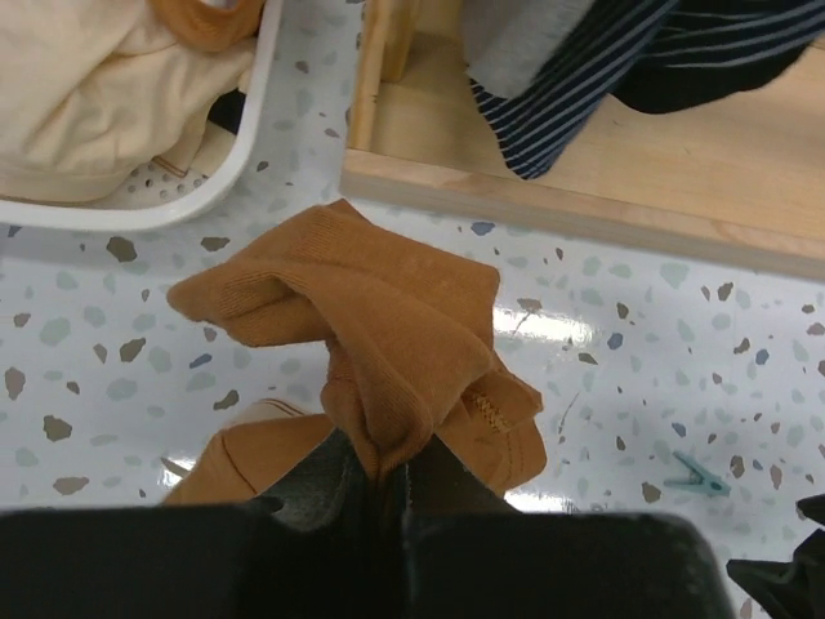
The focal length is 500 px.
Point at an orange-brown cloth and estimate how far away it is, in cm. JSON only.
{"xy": [400, 308], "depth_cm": 10.6}
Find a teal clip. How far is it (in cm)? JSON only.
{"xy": [703, 482], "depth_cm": 42.3}
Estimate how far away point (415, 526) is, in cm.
3.4
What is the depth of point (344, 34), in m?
0.394
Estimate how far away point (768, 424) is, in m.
0.440
